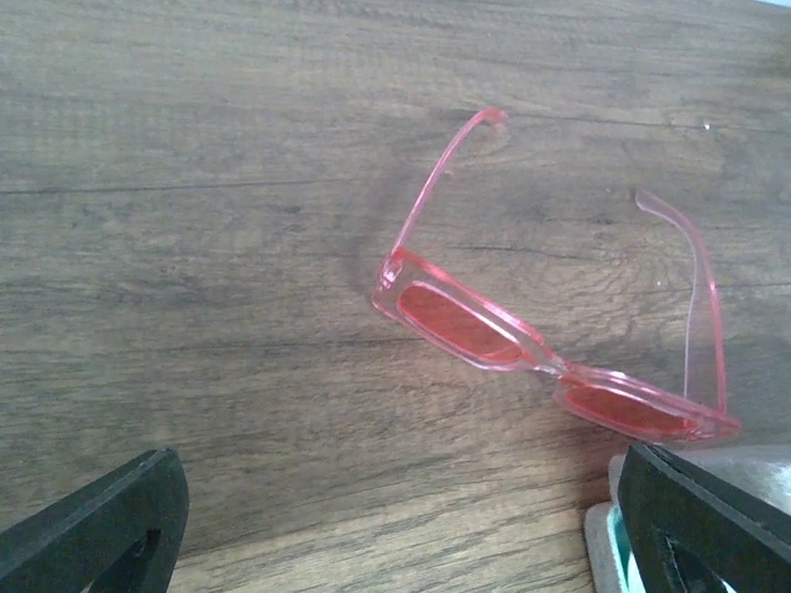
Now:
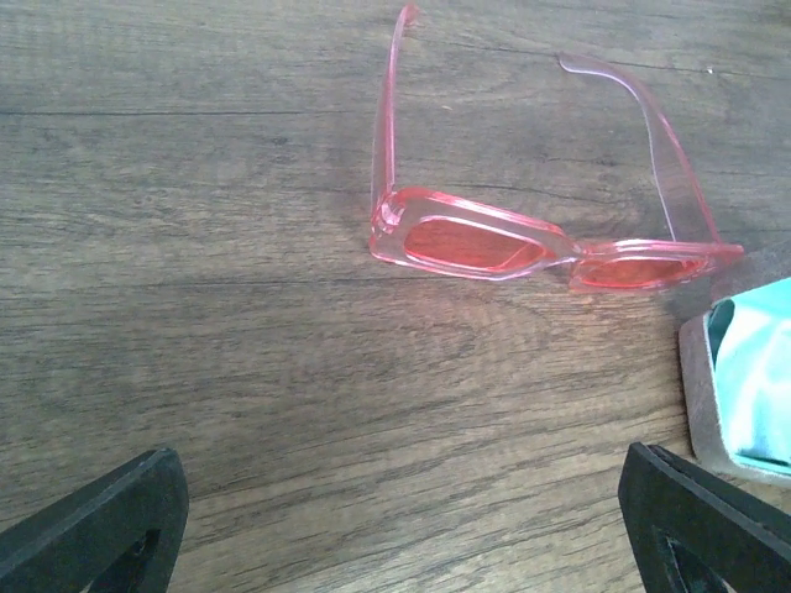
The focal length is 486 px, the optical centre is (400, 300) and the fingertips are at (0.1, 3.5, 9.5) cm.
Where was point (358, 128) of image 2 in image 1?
[365, 194]
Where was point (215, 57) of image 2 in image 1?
[237, 132]
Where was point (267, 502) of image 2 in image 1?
[273, 554]
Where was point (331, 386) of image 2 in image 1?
[335, 443]
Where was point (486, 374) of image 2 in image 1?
[480, 432]
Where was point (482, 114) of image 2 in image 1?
[483, 177]
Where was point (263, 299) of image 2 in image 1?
[274, 361]
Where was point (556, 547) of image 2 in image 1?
out of view
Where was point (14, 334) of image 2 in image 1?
[51, 395]
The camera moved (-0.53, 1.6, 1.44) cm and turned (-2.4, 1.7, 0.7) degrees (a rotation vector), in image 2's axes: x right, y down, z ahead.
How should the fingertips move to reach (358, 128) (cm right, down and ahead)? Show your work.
Match in image 1: (365, 194)
Lens distortion: small
Without the rotation = (365, 194) rotated by (2.4, -1.7, -0.7) degrees = (349, 173)
Disparity in y = 173 − 128 = 45 px
Pixels from centre = 173 − 300 = -127 px
Depth = (focal length × move down − pixels from centre × move ahead) / disparity = (486 × 1.6 − (-127) × 1.44) / 45 = (777.6 − (-182.88)) / 45 = 960.48 / 45 = 21.3 cm
Right of the camera = (x − centre x) × depth / focal length = (358 − 400) × 21.3 / 486 = -1.8 cm
Down from the camera = (y − centre y) × depth / focal length = (128 − 300) × 21.3 / 486 = -7.5 cm
Offset = (right, down, depth) − fingertips = (-1.8, -7.5, 21.3) − (0.1, 3.5, 9.5) = (-1.9, -11.0, 11.8) cm
Is that point where the fingertips would close? no
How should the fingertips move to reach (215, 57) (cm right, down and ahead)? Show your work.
Match in image 1: (237, 132)
Lens distortion: small
Without the rotation = (237, 132) rotated by (2.4, -1.7, -0.7) degrees = (216, 109)
Disparity in y = 109 − 57 = 52 px
Pixels from centre = 109 − 300 = -191 px
Depth = (focal length × move down − pixels from centre × move ahead) / disparity = (486 × 1.6 − (-191) × 1.44) / 52 = (777.6 − (-275.04)) / 52 = 1052.64 / 52 = 20.2 cm
Right of the camera = (x − centre x) × depth / focal length = (215 − 400) × 20.2 / 486 = -7.7 cm
Down from the camera = (y − centre y) × depth / focal length = (57 − 300) × 20.2 / 486 = -10.1 cm
Offset = (right, down, depth) − fingertips = (-7.7, -10.1, 20.2) − (0.1, 3.5, 9.5) = (-7.8, -13.6, 10.7) cm
Is that point where the fingertips would close? no
